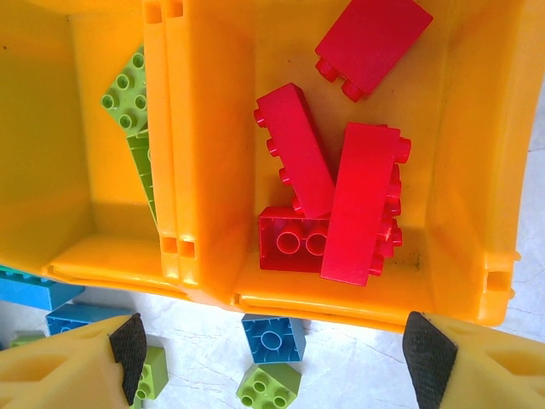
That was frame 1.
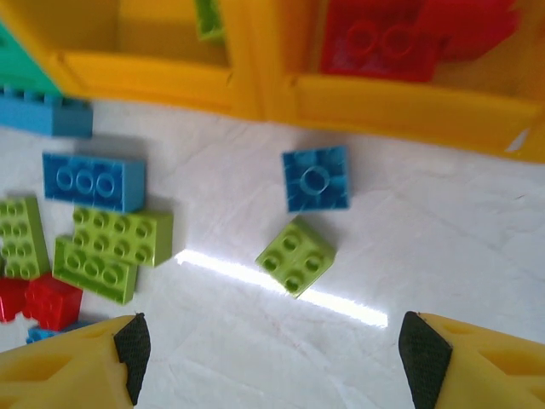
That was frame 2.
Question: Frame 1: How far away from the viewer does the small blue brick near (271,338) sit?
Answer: 8.2 inches.

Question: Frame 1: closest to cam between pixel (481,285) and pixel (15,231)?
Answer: Pixel (481,285).

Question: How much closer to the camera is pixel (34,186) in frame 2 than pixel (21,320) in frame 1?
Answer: 1.7 inches.

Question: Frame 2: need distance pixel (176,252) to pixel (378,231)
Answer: 5.1 inches.

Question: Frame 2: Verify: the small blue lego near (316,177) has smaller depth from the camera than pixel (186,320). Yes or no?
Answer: Yes.

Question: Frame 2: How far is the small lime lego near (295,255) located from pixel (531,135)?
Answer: 4.5 inches.

